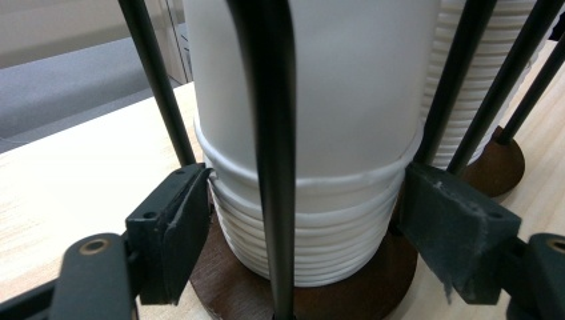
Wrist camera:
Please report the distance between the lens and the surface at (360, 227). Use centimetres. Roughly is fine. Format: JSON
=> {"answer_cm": 8}
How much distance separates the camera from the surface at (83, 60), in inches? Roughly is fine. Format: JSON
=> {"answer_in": 72}
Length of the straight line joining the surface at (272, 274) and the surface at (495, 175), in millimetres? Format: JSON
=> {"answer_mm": 151}
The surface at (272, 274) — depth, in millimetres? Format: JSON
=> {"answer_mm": 62}
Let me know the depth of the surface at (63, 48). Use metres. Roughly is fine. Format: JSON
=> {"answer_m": 1.10}
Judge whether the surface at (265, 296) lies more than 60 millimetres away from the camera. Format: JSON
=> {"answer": true}
